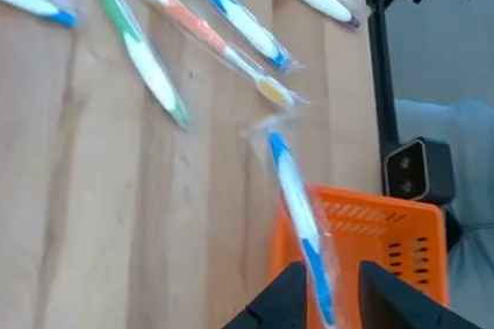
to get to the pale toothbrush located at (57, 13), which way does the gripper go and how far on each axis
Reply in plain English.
The end effector reaches the pale toothbrush located at (57, 13) with its fingertips after moving 16.4 cm to the left, 9.2 cm up and 17.3 cm forward.
